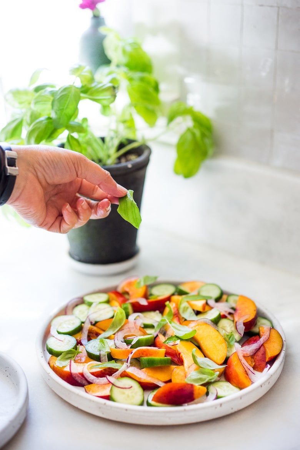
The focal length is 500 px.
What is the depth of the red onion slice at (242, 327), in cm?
85.2
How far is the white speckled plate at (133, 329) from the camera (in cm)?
69.6
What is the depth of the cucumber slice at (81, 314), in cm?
91.8
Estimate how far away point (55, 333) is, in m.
0.845
